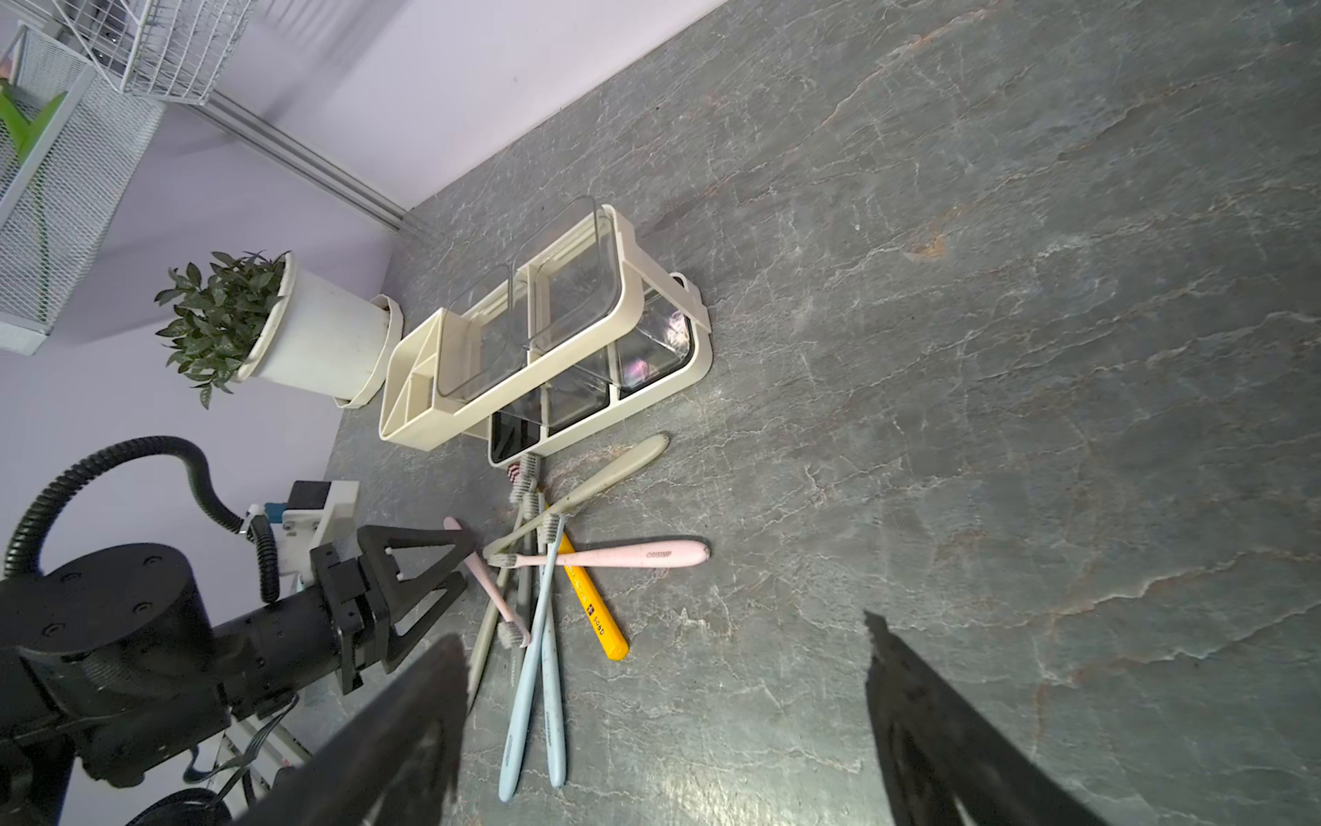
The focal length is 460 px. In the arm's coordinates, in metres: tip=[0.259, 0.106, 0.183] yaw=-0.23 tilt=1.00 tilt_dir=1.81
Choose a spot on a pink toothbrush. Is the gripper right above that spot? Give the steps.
Pink toothbrush: at (488, 589)
Where the gripper would land: (868, 634)
Offset right in the picture ≈ -0.284 m
Offset up in the picture ≈ 0.021 m
Picture right, in the arm's axes = (cos(yaw), sin(yaw)) = (cos(-0.23), sin(-0.23)) = (0.974, -0.228)
Picture up, in the arm's axes = (-sin(yaw), cos(yaw)) = (0.228, 0.974)
Move = offset right * picture right + offset up * picture up = -0.284 * (0.974, -0.228) + 0.021 * (0.228, 0.974) = (-0.272, 0.085) m
Target = tip + move = (0.259, 0.106) + (-0.272, 0.085) = (-0.013, 0.191) m
Length of the move = sqrt((-0.272)^2 + 0.085^2) = 0.285 m
Lined up (within 0.02 m)? 0.285 >= 0.02, so no
